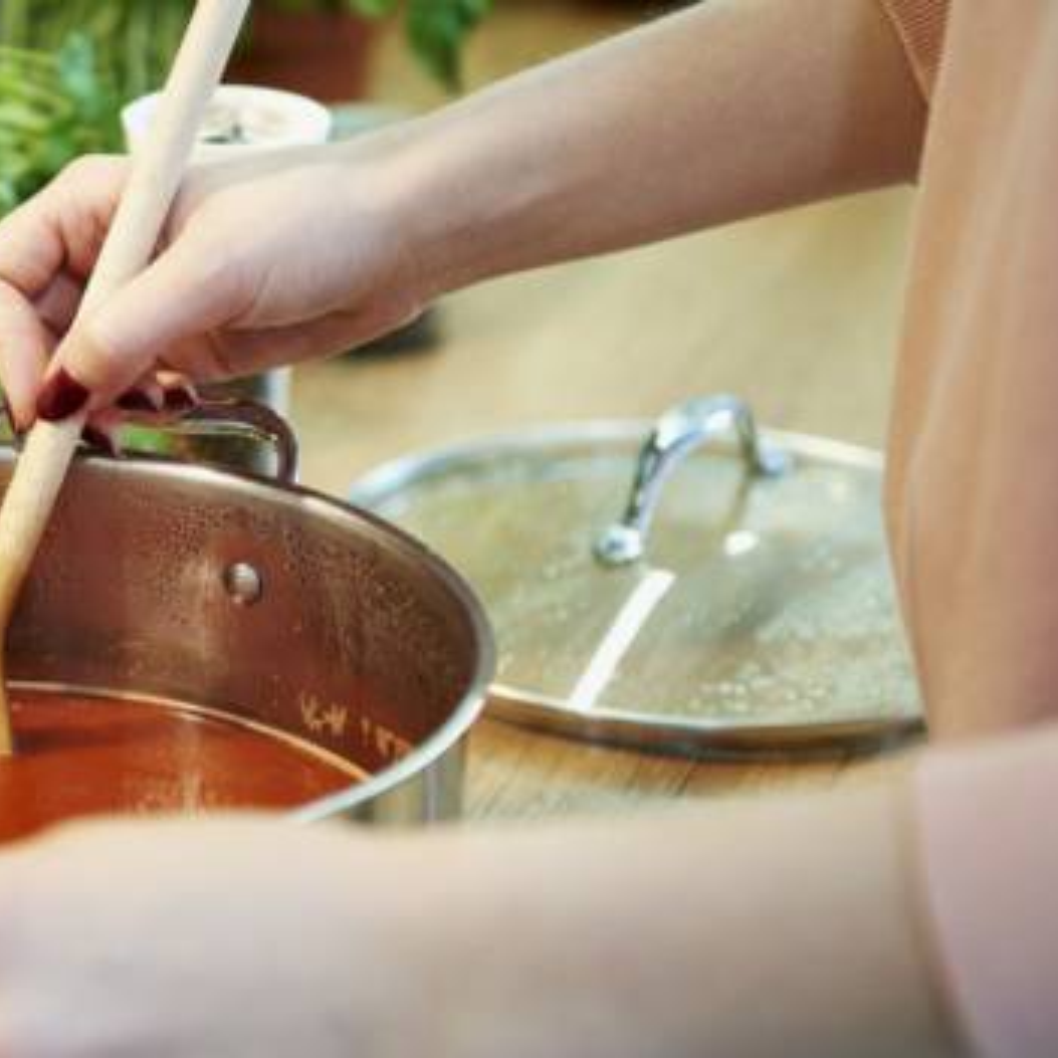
the white container at (236, 140) depth value (meters) = 1.40
range to the pot handle at (200, 426) (meters) = 1.20
the pot lid depth (meters) = 1.43
